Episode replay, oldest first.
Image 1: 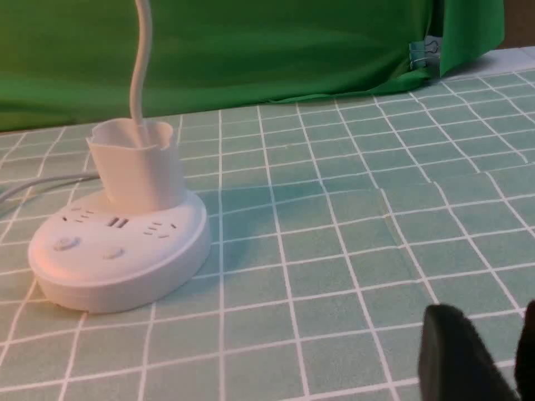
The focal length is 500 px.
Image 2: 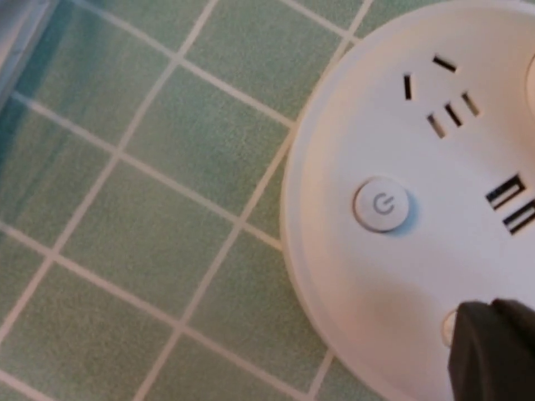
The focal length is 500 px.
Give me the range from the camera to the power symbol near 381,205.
13.9 cm
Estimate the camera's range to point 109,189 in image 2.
17.2 cm
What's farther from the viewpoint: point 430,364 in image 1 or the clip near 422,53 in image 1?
the clip near 422,53 in image 1
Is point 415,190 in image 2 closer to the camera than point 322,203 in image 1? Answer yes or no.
yes
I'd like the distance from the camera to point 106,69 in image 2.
17.8 cm
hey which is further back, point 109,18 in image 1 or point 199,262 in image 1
point 109,18 in image 1
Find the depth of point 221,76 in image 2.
17.8 cm
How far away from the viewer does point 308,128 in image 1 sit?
57.0 cm
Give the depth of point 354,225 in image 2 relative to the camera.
14.0 cm
